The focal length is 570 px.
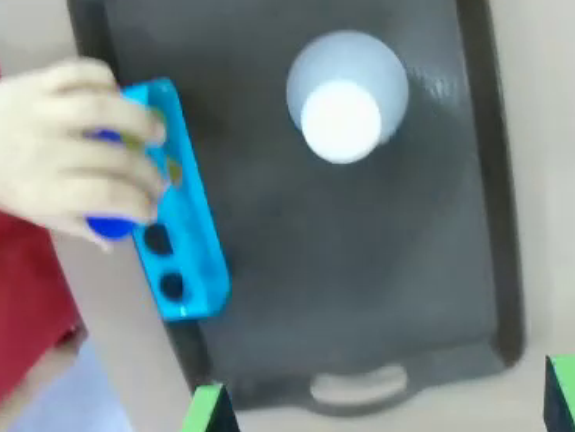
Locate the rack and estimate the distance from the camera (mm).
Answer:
[184,253], 393 mm

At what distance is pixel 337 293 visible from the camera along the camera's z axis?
45.3 centimetres

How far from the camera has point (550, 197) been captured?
407 millimetres

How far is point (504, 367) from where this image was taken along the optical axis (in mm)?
432

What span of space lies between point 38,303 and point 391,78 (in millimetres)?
420

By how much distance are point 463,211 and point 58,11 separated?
353mm

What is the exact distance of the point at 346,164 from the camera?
1.362 feet

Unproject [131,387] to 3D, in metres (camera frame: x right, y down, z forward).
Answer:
(-0.153, 0.165, 0.519)

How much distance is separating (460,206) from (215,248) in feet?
0.625

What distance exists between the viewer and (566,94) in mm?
379

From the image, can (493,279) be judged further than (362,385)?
No

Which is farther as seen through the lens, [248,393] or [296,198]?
[248,393]

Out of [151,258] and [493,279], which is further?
[493,279]

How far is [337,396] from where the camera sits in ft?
1.596

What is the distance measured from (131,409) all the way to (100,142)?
1.128ft

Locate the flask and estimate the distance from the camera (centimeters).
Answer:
(343, 103), 26.0 centimeters

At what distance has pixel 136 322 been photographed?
1.612 feet

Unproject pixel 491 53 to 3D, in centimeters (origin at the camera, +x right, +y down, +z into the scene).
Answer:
(13.4, -10.9, 34.9)

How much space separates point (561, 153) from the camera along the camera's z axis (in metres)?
0.395
